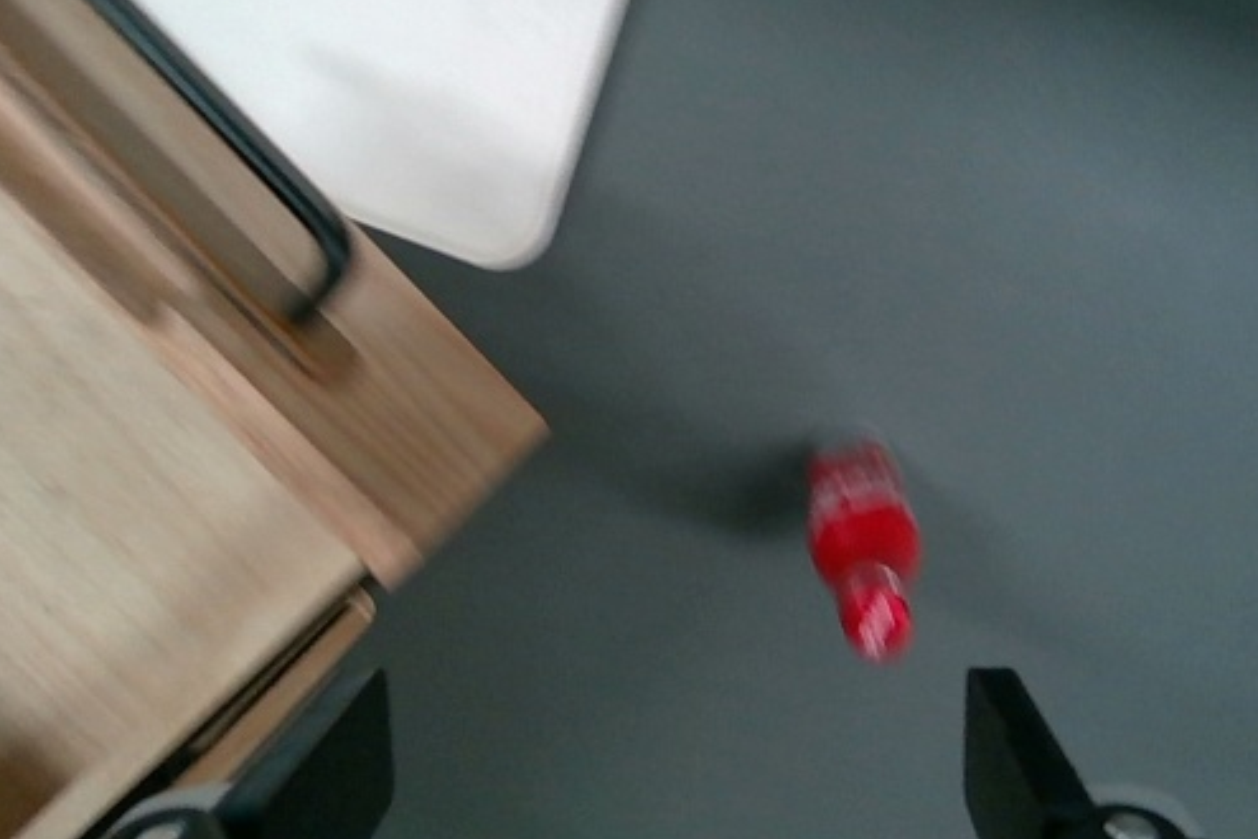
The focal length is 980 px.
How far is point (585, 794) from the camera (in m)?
0.634
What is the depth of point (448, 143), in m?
0.549
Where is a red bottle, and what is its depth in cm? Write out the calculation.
Pixel: (860, 522)
Edge pixels: (814, 564), (918, 538)
Apparent size = sqrt((918 - 814)^2 + (564 - 538)^2) = 107 px
True size: about 4.9 cm
Distance from the camera = focal length * true size / apparent size = 980 * 4.9 / 107 = 44.9 cm
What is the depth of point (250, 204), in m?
0.303
